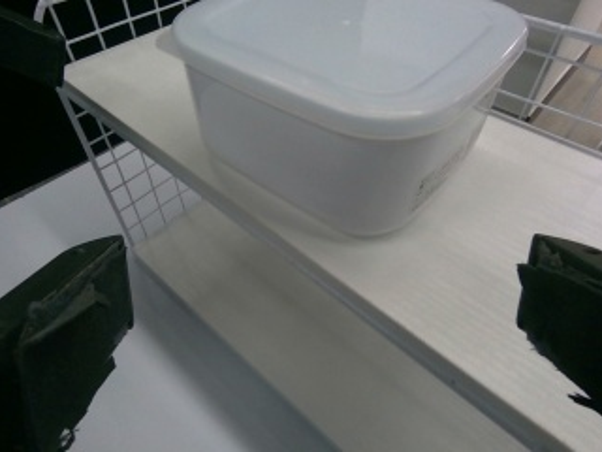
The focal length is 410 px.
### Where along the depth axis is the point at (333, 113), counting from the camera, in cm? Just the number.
12.5

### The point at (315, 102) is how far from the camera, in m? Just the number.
0.127

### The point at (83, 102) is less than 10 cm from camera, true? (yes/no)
No

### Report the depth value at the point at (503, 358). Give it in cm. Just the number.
13.7

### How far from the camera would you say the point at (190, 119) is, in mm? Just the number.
230

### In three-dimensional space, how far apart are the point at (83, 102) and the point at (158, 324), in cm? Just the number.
20.1

